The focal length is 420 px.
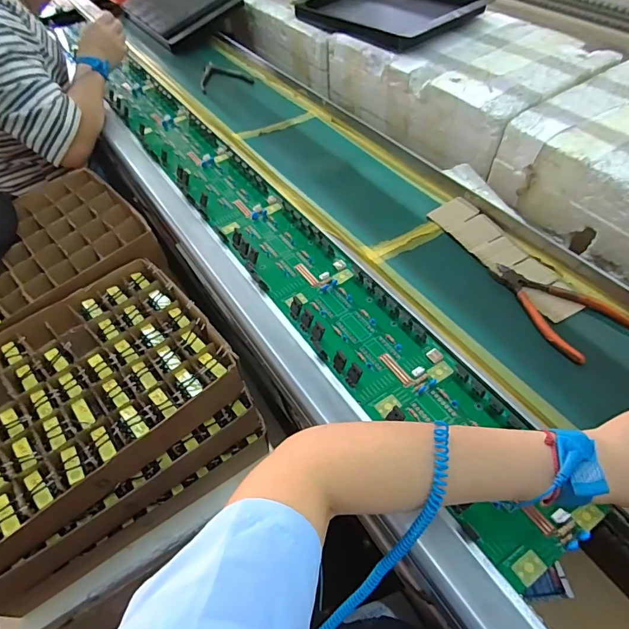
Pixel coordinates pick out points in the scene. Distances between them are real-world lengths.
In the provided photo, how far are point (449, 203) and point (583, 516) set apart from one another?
43.2 cm

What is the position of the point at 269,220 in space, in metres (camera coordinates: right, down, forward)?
(-0.070, -0.142, 0.644)

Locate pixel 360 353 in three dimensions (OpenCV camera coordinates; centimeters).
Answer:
(5.2, 4.6, 48.3)

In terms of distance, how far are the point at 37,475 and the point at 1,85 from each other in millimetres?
642

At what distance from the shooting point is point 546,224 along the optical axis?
67.8 centimetres

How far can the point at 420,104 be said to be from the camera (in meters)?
0.78

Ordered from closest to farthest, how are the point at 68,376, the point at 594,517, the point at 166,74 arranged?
the point at 594,517 < the point at 68,376 < the point at 166,74

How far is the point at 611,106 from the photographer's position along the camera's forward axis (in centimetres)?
65.5

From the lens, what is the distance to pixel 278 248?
0.60 metres

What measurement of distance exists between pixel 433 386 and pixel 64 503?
0.42 metres

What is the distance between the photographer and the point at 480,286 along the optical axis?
0.53 meters

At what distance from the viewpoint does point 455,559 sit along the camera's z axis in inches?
13.46

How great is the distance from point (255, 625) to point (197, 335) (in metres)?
0.40

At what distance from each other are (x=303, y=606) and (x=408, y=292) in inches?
14.98

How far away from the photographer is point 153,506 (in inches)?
21.42

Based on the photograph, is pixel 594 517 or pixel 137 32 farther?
pixel 137 32

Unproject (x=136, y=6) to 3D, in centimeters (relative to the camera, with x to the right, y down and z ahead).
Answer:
(-51.2, -87.7, 122.7)

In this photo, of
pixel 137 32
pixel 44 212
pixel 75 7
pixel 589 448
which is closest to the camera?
pixel 589 448

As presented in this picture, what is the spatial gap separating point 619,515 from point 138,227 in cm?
68.9

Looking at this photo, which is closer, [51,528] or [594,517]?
[594,517]

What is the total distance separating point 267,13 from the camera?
1.06 metres

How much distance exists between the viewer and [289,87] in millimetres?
912

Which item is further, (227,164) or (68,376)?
(227,164)
